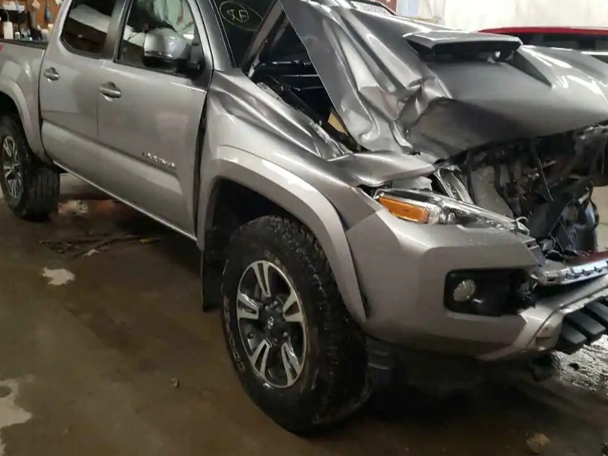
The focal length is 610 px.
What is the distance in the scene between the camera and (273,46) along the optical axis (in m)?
2.58

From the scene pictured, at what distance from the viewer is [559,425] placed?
2573 mm

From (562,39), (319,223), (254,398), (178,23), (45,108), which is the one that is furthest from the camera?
(562,39)

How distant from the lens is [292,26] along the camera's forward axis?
7.71 feet

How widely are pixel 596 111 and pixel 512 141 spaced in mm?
428

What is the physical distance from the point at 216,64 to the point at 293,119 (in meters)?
0.62

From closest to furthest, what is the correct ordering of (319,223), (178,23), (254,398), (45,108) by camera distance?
(319,223) < (254,398) < (178,23) < (45,108)

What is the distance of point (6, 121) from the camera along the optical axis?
466 centimetres

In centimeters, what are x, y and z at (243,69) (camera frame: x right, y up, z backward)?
(-26, 68, -260)

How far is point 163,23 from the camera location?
10.4 ft

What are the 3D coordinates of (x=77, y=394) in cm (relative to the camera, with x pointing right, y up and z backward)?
(-95, -70, -260)

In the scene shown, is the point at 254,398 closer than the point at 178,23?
Yes

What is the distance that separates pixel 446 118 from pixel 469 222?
0.44 metres

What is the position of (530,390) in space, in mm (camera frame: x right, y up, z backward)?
(1027, -735, -2813)

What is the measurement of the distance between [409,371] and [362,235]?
1.55 ft

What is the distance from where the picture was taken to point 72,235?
14.8ft

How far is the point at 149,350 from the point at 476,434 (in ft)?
5.07

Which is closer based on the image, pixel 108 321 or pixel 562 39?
pixel 108 321

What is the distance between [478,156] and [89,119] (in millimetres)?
2269

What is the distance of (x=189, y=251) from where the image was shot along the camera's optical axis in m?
4.31

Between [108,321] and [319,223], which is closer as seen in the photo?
[319,223]

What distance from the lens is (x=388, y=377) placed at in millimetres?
2009

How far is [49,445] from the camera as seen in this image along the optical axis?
2292 millimetres
